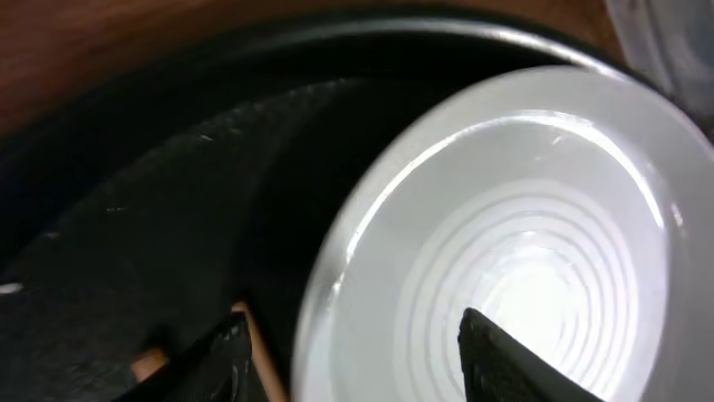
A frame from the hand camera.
> Camera distance of the chopstick seen at (259, 356) in inches? Round it. Tell me briefly.
Approximately 5 inches.
> What's the camera's distance to the point at (693, 279) in inches? Round it. Tell me briefly.
Around 7 inches.
> How far away does the point at (327, 323) sit from the point where this was shot in inches? Round it. Tell me briefly.
5 inches.
> From where the camera sits, does the point at (411, 357) lie nearer than the point at (607, 321)? Return a boolean.
true
